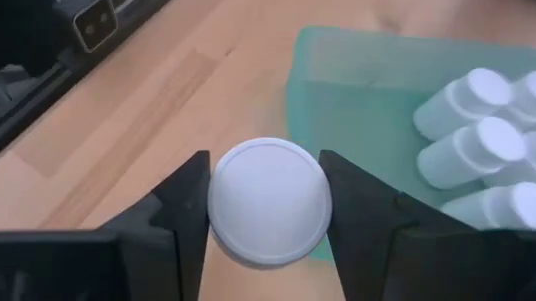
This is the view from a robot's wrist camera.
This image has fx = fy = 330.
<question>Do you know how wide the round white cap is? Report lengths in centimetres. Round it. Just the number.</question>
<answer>3</answer>
